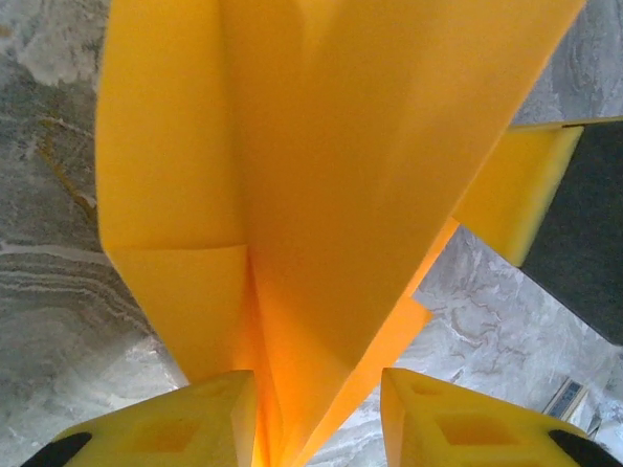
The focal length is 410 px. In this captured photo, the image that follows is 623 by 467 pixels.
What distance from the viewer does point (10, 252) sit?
0.076 metres

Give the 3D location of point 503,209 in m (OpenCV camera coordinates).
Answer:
(0.047, -0.006, 0.101)

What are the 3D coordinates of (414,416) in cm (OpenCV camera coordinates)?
(1.7, 3.0, 6.7)

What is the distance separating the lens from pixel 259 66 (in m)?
0.087

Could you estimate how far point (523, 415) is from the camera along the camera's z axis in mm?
66

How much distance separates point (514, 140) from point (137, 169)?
8.7 centimetres

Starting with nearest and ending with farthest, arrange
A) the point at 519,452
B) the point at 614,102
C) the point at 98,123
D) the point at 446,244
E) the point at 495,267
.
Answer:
the point at 519,452, the point at 98,123, the point at 446,244, the point at 495,267, the point at 614,102

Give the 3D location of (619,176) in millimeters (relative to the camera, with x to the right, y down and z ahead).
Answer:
(69, -13, 91)

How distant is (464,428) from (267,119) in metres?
0.072

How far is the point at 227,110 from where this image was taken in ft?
0.298

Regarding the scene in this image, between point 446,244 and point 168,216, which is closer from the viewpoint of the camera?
point 168,216

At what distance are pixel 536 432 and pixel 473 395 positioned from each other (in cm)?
1.4

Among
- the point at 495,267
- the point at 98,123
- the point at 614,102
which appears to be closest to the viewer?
the point at 98,123

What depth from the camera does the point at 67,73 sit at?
74 mm

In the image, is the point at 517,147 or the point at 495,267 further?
the point at 495,267

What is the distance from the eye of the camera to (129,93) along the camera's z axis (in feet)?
0.262

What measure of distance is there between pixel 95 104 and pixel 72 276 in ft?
0.116

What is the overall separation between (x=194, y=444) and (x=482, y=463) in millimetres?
41

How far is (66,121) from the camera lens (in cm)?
7.6

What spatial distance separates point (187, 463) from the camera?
5.5cm

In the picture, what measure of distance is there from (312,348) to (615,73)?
0.849 ft

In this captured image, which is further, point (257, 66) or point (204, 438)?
point (257, 66)

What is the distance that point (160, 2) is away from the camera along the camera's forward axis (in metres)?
0.077
